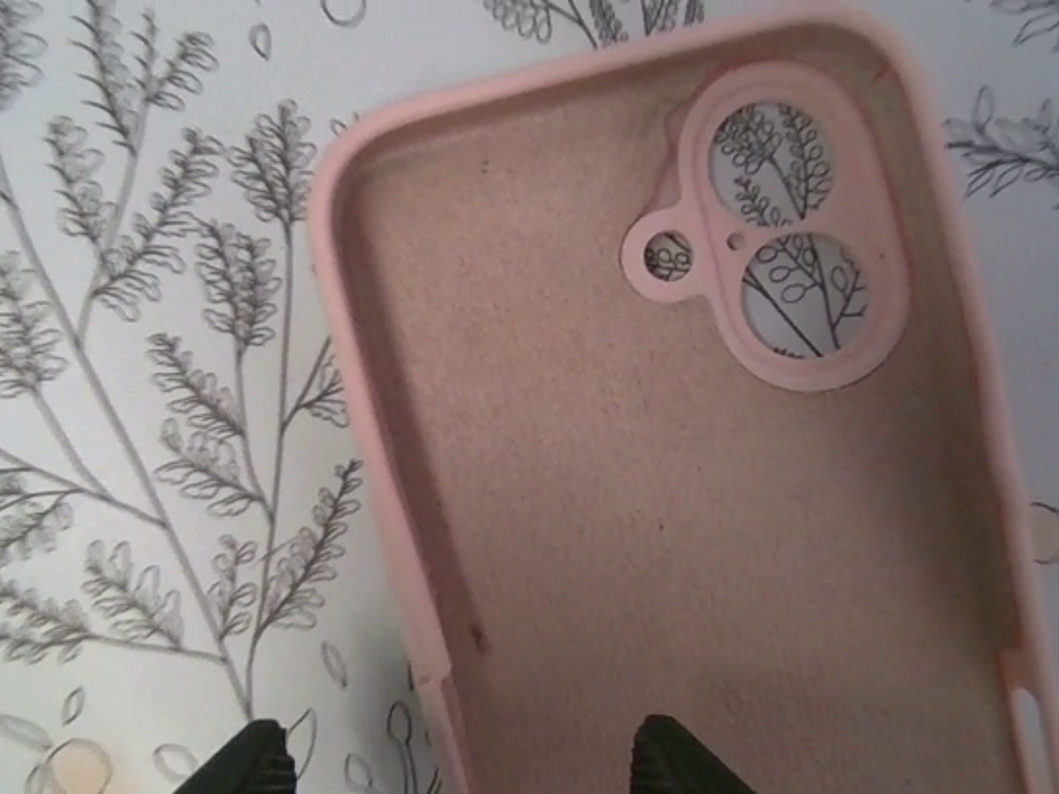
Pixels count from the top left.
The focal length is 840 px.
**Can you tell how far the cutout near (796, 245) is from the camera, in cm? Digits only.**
11.0

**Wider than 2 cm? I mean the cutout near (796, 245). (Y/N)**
Y.

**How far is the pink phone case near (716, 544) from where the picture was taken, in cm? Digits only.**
11.2

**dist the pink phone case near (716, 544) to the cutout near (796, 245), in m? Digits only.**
0.041

